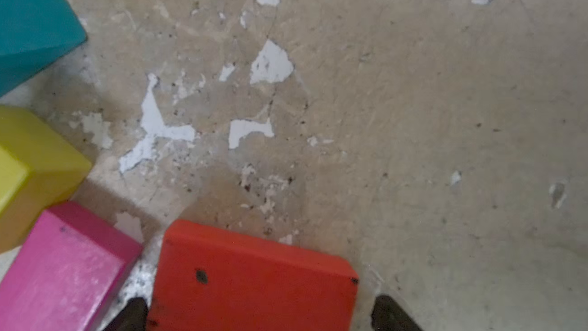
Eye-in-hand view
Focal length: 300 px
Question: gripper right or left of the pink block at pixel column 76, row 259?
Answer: right

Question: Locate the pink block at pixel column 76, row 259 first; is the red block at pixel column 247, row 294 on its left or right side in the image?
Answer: right

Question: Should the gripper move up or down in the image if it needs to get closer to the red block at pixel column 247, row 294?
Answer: up

